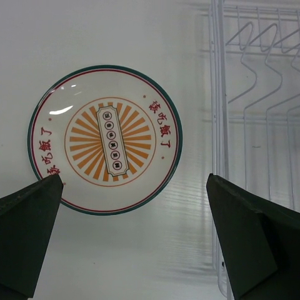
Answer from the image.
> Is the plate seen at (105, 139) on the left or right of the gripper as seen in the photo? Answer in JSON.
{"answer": "left"}
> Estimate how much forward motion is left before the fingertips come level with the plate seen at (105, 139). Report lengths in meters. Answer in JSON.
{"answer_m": 0.146}
